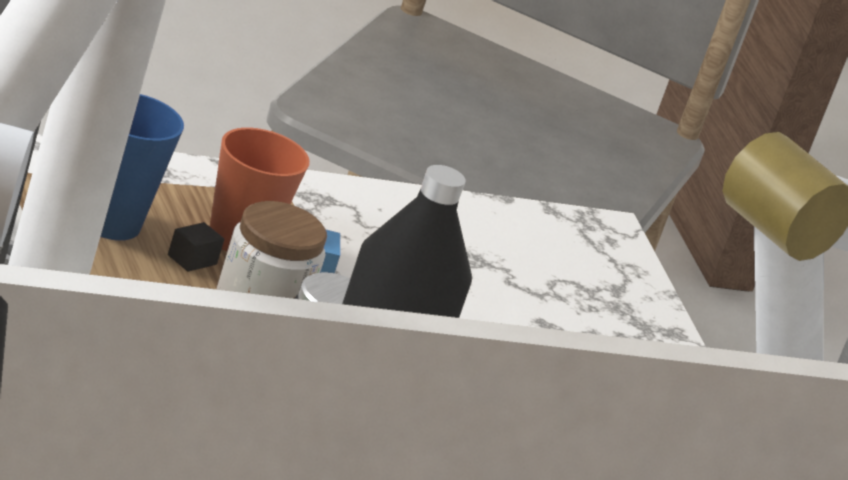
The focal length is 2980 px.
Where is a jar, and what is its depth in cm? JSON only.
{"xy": [273, 250], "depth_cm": 248.6}
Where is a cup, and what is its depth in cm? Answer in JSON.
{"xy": [254, 175], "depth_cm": 259.3}
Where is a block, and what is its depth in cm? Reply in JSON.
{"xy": [195, 246], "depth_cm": 258.2}
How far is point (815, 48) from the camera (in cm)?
412.7
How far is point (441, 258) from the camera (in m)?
2.209
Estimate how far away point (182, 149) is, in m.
4.215
